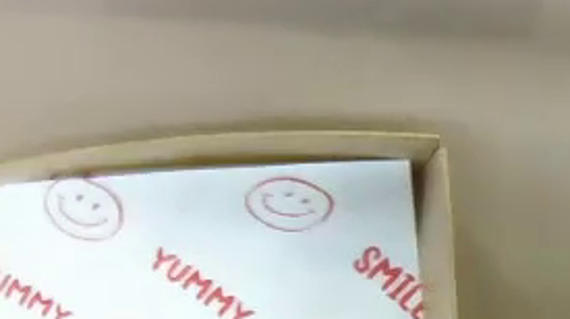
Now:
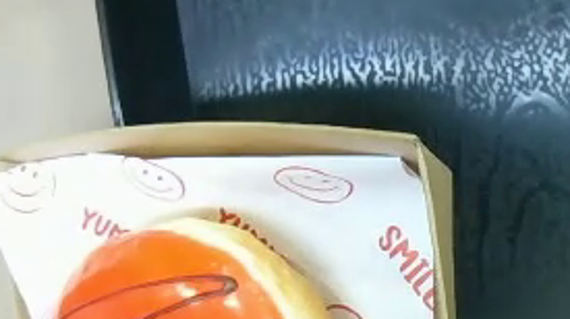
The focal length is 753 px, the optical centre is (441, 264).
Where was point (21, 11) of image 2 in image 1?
out of view
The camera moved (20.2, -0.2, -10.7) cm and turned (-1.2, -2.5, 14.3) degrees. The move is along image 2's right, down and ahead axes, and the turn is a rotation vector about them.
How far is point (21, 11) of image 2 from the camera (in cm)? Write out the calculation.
Same point in image 1: out of view, so can't triangulate
Depth ≈ 24.2 cm
